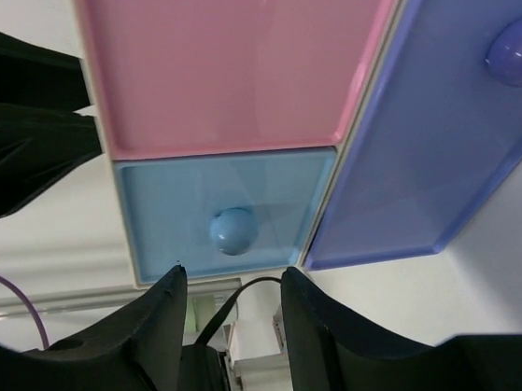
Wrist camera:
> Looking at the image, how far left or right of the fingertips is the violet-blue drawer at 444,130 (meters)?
Right 0.074m
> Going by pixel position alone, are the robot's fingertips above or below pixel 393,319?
Above
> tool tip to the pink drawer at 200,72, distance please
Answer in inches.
Approximately 3.2in
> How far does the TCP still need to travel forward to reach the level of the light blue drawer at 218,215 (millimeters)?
Approximately 13mm
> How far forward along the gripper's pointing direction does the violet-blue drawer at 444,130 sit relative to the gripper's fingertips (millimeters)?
Approximately 24mm
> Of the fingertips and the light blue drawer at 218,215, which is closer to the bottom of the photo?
The fingertips
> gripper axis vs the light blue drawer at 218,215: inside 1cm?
No
